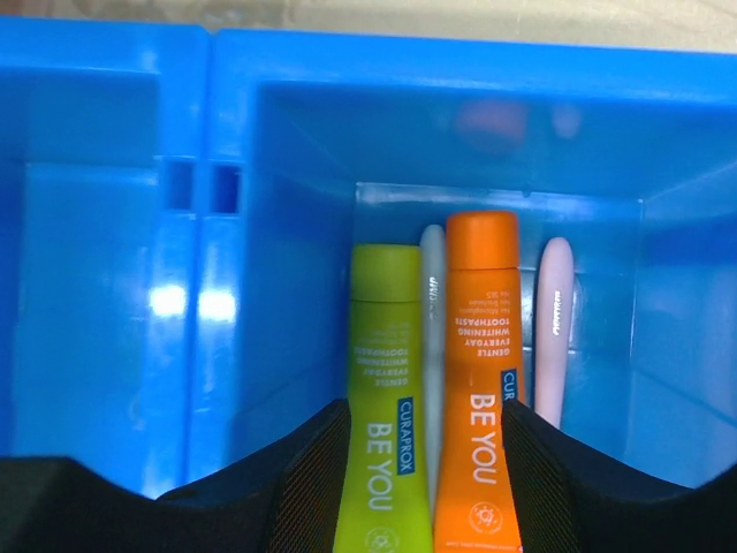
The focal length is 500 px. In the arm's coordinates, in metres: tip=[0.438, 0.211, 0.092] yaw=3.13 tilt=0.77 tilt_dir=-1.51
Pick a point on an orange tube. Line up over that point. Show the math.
Orange tube: at (484, 331)
Spot straight below the gripper: (434, 379)
Gap right in the image ≈ 0.019 m
Gap up in the image ≈ 0.019 m
Image right, in the arm's axes = (cos(yaw), sin(yaw)) = (cos(3.13), sin(3.13)) = (-1.000, 0.012)
Image up, in the arm's axes = (-sin(yaw), cos(yaw)) = (-0.012, -1.000)
Move = gap right × image right + gap up × image up = 0.019 × (-1.000, 0.012) + 0.019 × (-0.012, -1.000) = (-0.019, -0.019) m
Target = tip + move = (0.438, 0.211) + (-0.019, -0.019) = (0.419, 0.192) m
Length of the move = √((-0.019)² + (-0.019)²) = 0.027 m
Lined up before the move (within 0.02 m)? 0.027 ≥ 0.02, so no
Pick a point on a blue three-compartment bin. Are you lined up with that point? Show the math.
Blue three-compartment bin: at (175, 161)
Spot straight below the gripper: (434, 379)
Gap right in the image ≈ -0.055 m
Gap up in the image ≈ 0.062 m
Image right, in the arm's axes = (cos(yaw), sin(yaw)) = (cos(3.13), sin(3.13)) = (-1.000, 0.012)
Image up, in the arm's axes = (-sin(yaw), cos(yaw)) = (-0.012, -1.000)
Move = gap right × image right + gap up × image up = -0.055 × (-1.000, 0.012) + 0.062 × (-0.012, -1.000) = (0.054, -0.063) m
Target = tip + move = (0.438, 0.211) + (0.054, -0.063) = (0.492, 0.148) m
Length of the move = √(0.054² + (-0.063)²) = 0.083 m
Lined up (within 0.02 m)? 0.083 ≥ 0.02, so no
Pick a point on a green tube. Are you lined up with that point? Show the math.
Green tube: at (386, 515)
Spot straight below the gripper: (434, 379)
Gap right in the image ≈ -0.020 m
Gap up in the image ≈ -0.055 m
Image right, in the arm's axes = (cos(yaw), sin(yaw)) = (cos(3.13), sin(3.13)) = (-1.000, 0.012)
Image up, in the arm's axes = (-sin(yaw), cos(yaw)) = (-0.012, -1.000)
Move = gap right × image right + gap up × image up = -0.020 × (-1.000, 0.012) + (-0.055) × (-0.012, -1.000) = (0.021, 0.055) m
Target = tip + move = (0.438, 0.211) + (0.021, 0.055) = (0.459, 0.266) m
Length of the move = √(0.021² + 0.055²) = 0.059 m
Lined up (within 0.02 m)? 0.059 ≥ 0.02, so no
